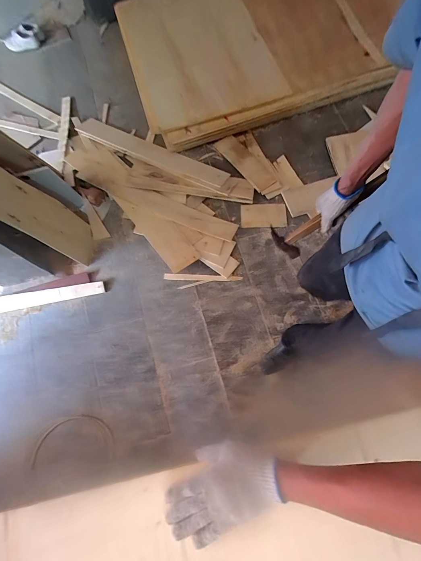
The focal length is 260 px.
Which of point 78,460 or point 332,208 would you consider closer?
point 332,208

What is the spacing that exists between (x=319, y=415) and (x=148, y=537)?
95.9cm

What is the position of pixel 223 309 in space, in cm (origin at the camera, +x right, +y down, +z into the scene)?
(7.3, 17.2, 134.8)

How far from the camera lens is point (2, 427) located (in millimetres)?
1198

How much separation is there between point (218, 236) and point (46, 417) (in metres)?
1.266

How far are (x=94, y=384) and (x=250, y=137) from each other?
1622 mm

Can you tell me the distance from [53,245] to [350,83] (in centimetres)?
189.2

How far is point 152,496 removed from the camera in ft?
1.225

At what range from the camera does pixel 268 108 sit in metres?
1.662

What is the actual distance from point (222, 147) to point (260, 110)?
288mm

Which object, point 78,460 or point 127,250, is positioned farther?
point 127,250

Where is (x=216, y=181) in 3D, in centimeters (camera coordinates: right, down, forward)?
(4.2, -53.7, 156.8)

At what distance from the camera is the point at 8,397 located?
126.4 cm

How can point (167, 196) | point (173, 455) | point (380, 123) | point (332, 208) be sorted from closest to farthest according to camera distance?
point (380, 123) < point (332, 208) < point (173, 455) < point (167, 196)

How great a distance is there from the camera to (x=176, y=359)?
126.5 centimetres

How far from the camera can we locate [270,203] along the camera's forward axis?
1544mm

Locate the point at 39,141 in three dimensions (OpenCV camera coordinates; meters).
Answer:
(-1.116, -0.876, 1.907)

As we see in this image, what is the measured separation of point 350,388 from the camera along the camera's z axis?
1110 millimetres

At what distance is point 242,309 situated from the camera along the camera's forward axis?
1348 millimetres

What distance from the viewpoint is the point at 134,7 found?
1.828 m

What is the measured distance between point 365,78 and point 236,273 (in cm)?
136.3

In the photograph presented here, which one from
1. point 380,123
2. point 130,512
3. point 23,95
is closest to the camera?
point 130,512

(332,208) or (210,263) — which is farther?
(210,263)
